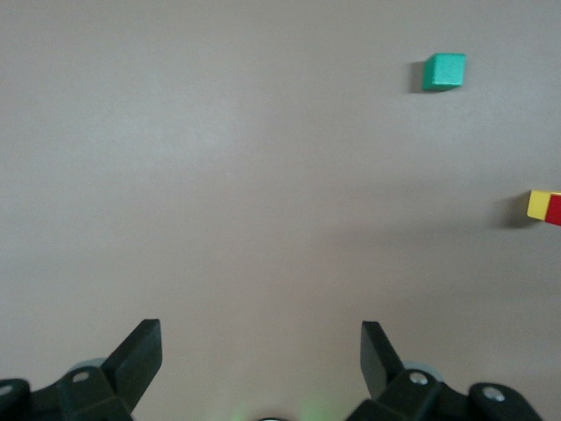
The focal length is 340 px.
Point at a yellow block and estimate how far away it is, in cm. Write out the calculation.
Location: (540, 197)
Opposite edges: (541, 219), (546, 191)
Span in the image = √((546 - 541)² + (219 - 191)²) = 28 px
True span ≈ 5.1 cm
Depth = focal length · true span / span in the image = 340 · 5.1 / 28 = 61.9 cm
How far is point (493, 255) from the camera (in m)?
0.64
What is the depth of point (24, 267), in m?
0.68
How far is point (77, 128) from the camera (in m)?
0.63
